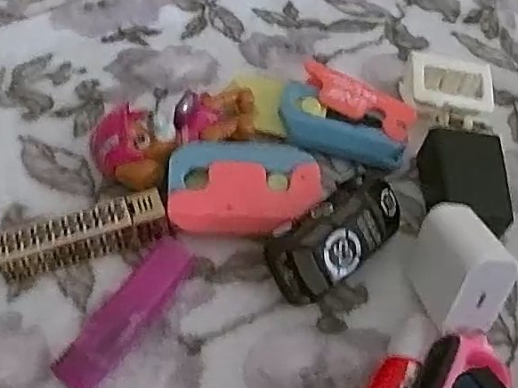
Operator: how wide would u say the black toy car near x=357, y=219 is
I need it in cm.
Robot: 3
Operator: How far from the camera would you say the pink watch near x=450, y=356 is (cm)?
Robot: 19
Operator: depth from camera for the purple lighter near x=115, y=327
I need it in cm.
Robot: 22
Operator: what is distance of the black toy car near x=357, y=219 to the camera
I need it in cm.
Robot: 22
